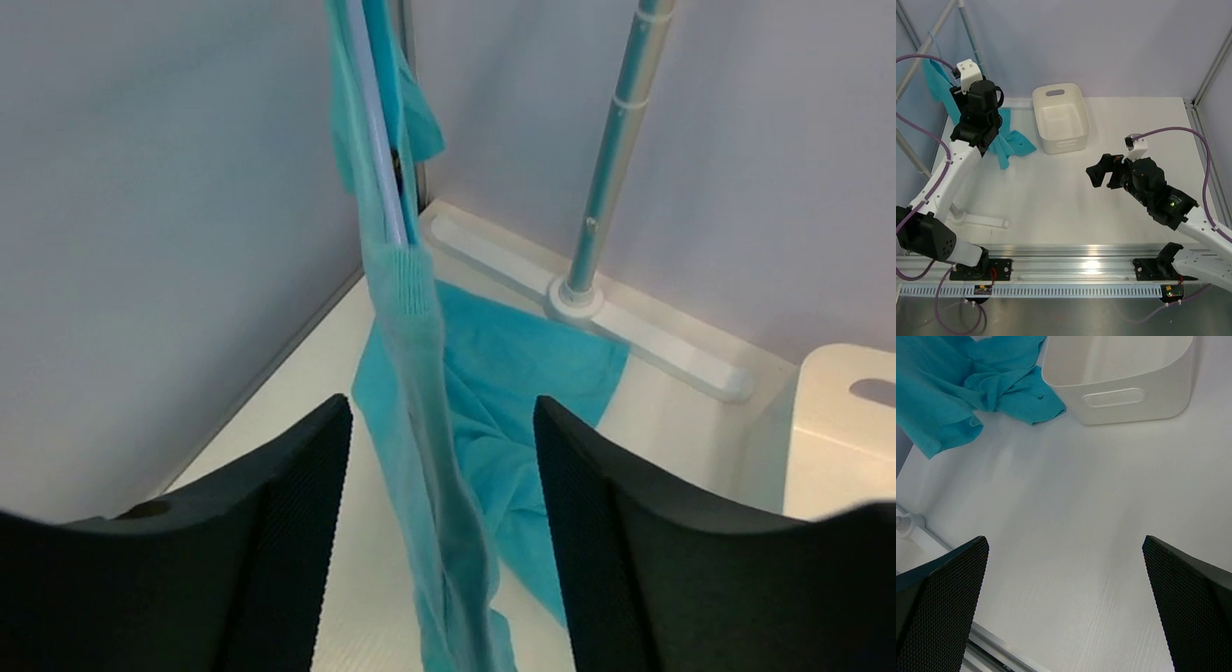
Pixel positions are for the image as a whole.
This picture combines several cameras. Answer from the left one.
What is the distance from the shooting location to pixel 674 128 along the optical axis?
1.392ft

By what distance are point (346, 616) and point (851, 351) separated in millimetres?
446

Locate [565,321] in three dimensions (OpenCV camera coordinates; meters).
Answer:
(0.117, -0.020, 0.557)

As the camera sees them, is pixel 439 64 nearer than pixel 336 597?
No

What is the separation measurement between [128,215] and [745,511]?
0.415 meters

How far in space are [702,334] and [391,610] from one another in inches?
15.60

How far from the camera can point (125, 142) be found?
13.76 inches

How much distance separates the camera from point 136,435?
481 mm

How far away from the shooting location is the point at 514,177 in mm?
564

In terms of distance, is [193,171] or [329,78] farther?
[329,78]

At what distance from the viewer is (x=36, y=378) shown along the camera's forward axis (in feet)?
1.224

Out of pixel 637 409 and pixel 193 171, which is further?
pixel 637 409

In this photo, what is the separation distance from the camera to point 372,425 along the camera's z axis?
51.1cm

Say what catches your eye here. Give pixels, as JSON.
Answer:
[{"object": "shirt", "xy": [421, 350]}]

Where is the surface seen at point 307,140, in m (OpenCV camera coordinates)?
(-0.129, -0.180, 0.489)

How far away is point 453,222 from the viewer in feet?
2.077

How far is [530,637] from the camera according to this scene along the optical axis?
0.418 meters

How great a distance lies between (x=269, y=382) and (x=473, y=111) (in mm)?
335
